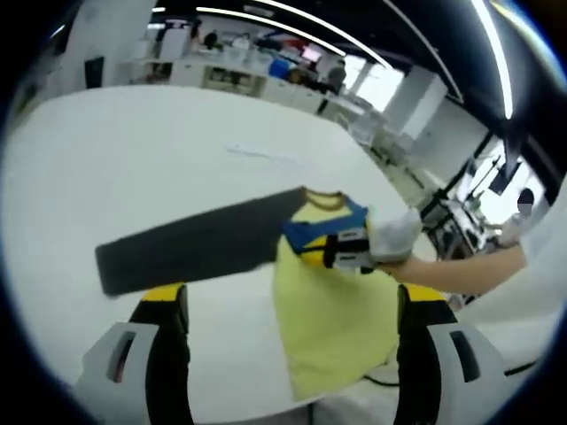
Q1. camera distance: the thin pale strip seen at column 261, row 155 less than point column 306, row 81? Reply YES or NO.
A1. YES.

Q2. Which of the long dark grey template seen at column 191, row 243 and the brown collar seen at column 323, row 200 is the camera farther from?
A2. the brown collar

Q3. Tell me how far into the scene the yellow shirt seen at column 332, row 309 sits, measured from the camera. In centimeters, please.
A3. Somewhere near 28.0 cm.

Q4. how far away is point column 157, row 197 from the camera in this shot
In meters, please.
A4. The depth is 0.287 m.

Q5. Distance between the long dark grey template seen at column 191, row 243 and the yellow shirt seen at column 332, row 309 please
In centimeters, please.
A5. About 25.5 cm apart.

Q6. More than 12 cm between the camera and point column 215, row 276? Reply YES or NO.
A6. YES.

